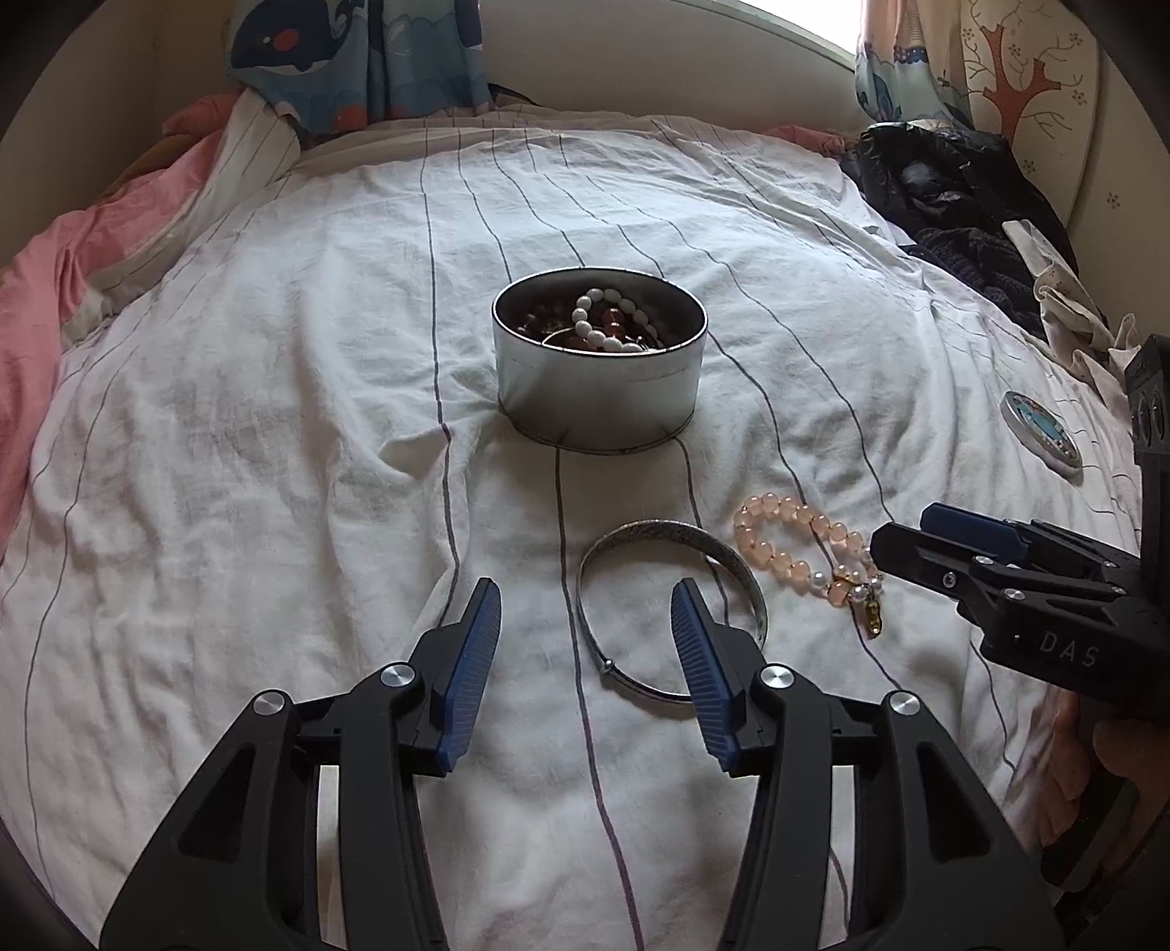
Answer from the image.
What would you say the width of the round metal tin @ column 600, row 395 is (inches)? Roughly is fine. 3 inches
